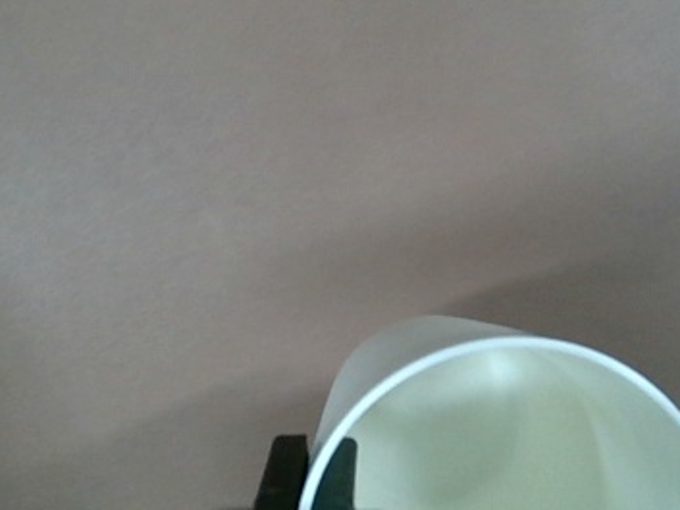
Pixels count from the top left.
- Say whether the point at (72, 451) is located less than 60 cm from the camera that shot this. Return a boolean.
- True
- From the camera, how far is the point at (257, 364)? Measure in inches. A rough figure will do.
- 11 in.
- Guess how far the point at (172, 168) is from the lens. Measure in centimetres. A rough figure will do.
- 28 cm.
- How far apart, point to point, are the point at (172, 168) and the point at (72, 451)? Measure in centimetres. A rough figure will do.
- 11 cm.
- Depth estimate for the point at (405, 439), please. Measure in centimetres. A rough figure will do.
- 21 cm.
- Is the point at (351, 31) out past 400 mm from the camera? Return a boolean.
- False
